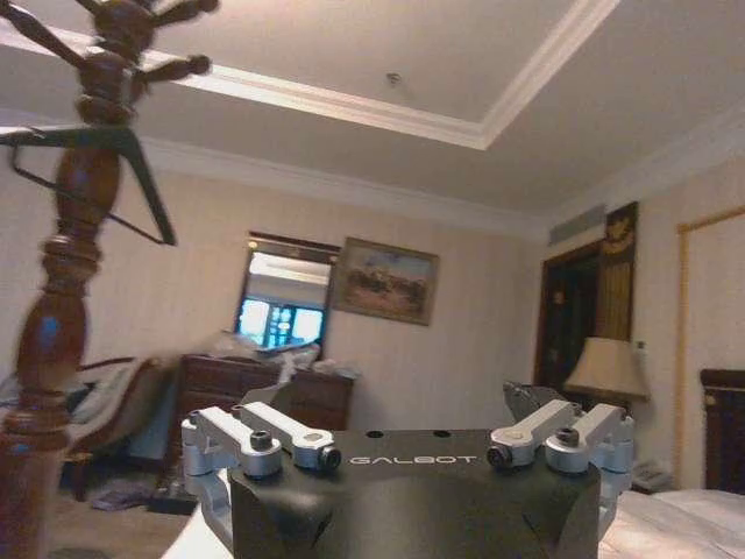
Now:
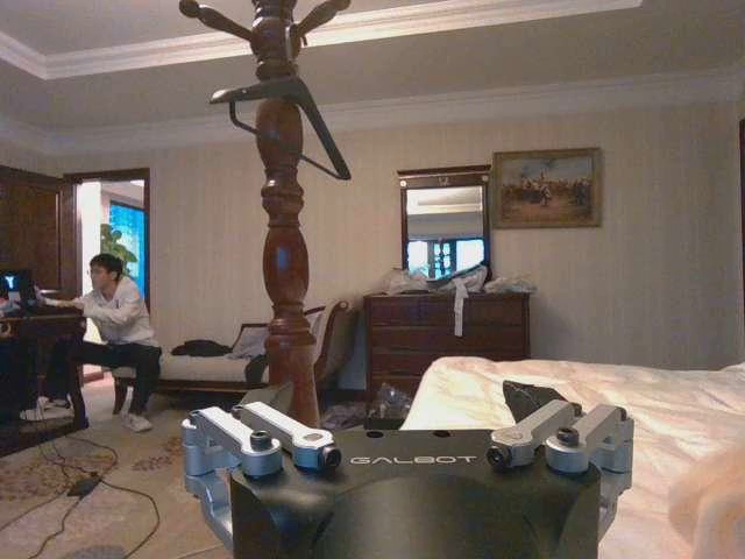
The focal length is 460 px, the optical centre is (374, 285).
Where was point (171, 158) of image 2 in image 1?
out of view
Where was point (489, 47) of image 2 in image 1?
[359, 142]
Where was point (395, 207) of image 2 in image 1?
[238, 267]
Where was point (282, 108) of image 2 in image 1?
[98, 156]
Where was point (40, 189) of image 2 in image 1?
out of view
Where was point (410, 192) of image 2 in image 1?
[258, 254]
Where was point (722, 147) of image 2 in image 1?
[528, 278]
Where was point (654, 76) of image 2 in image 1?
[487, 207]
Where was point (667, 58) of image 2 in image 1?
[498, 196]
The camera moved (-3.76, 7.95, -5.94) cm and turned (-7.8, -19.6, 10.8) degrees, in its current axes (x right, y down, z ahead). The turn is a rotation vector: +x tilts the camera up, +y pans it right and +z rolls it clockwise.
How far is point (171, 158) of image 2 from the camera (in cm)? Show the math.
In image 1: out of view, so can't triangulate
Depth ≈ 423.1 cm
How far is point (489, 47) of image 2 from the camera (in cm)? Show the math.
In image 1: (359, 142)
Lens distortion: small
With the camera's turn undone = (359, 142) rotated by (7.8, 19.6, -10.8) degrees = (488, 53)
Disparity in y = 53 - 47 = 6 px, too small to triangulate
Depth ≈ 300.3 cm
